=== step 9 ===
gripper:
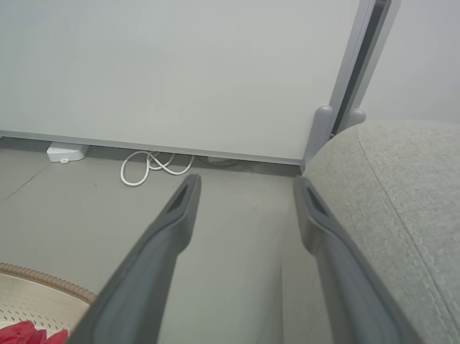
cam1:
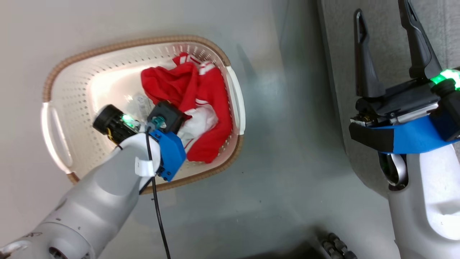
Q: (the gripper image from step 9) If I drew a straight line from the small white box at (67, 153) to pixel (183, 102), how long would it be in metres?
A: 0.404 m
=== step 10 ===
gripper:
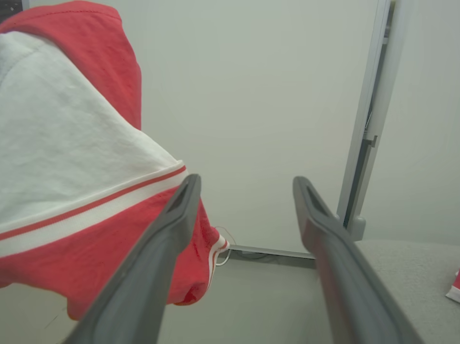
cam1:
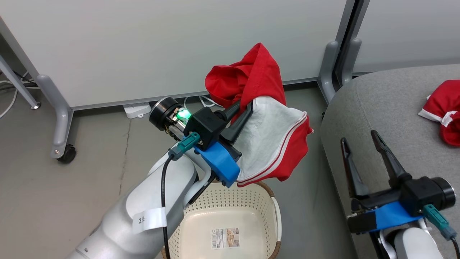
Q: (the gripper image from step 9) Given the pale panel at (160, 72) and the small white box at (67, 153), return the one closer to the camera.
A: The pale panel
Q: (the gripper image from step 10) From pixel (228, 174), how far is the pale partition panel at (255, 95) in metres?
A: 0.253 m
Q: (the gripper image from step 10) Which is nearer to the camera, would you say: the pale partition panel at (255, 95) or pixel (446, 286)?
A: Pixel (446, 286)
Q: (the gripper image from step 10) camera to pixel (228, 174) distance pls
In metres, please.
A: 0.742 m
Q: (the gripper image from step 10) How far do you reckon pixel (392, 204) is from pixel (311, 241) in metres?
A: 0.761 m
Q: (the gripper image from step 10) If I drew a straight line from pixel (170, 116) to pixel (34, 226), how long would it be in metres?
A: 0.621 m
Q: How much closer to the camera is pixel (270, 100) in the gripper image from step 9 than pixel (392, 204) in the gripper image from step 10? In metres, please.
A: 0.128 m
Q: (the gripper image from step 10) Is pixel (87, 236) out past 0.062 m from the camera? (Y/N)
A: Y
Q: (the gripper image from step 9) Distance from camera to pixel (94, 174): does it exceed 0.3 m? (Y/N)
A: Y
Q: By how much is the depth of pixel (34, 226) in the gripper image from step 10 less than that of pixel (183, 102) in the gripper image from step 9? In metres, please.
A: 0.446 m
